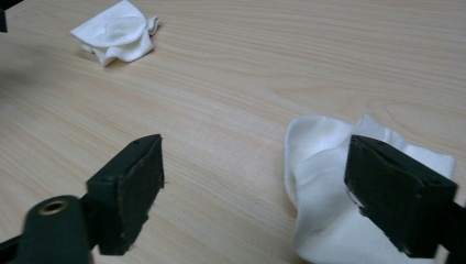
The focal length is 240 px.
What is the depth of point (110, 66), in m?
0.268
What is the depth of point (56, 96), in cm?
25.0
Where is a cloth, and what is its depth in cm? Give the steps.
Pixel: (112, 35)
Edges: (91, 52), (147, 18)
Size in the image = √((147 - 91)² + (52 - 18)²) = 66 px
Actual size ≈ 7.6 cm
Depth = focal length · actual size / size in the image = 240 · 7.6 / 66 = 27.6 cm
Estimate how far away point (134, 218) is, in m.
0.070
